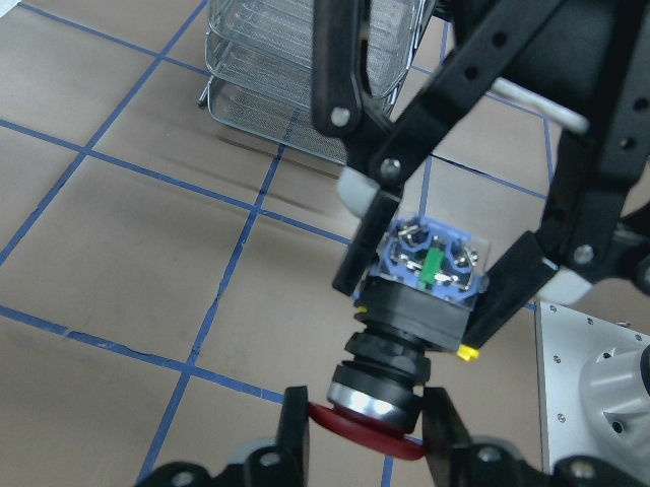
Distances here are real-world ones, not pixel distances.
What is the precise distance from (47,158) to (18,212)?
89mm

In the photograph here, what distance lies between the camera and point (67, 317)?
1.665 ft

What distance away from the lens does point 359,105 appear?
12.7 cm

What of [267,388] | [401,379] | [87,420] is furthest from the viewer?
[267,388]

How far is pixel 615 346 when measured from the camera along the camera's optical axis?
0.675 metres

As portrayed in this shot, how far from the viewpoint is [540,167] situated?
0.874m

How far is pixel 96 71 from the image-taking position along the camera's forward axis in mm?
714

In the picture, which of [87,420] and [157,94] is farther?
[157,94]

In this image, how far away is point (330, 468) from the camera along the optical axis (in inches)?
19.49

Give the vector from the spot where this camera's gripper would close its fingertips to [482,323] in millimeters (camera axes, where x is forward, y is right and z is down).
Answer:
(-13, 36, -33)

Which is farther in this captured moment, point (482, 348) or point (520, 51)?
point (482, 348)

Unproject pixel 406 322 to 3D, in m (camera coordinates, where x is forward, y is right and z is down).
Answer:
(0.142, 0.024, 0.023)

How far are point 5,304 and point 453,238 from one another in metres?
0.522

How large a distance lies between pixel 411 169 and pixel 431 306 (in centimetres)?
4.2

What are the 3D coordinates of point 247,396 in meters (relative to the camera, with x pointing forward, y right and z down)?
(0.513, -0.088, 0.165)

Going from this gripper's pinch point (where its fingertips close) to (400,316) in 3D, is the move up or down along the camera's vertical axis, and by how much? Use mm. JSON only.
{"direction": "up", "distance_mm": 36}

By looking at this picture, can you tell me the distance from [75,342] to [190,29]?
583 millimetres

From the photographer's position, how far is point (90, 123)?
0.658 m

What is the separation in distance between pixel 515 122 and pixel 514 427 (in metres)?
0.606

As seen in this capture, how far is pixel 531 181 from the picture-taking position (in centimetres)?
84.5

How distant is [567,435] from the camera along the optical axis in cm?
57.5

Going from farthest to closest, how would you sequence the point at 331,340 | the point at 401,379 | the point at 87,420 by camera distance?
the point at 331,340 > the point at 87,420 > the point at 401,379

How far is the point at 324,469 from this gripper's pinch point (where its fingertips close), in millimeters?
377

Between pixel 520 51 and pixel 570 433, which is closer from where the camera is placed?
pixel 520 51

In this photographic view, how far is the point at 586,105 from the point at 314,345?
0.482 metres

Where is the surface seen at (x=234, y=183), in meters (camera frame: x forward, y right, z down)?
(0.668, -0.133, -0.088)

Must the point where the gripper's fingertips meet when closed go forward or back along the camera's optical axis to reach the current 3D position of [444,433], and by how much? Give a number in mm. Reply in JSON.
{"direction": "back", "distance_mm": 35}
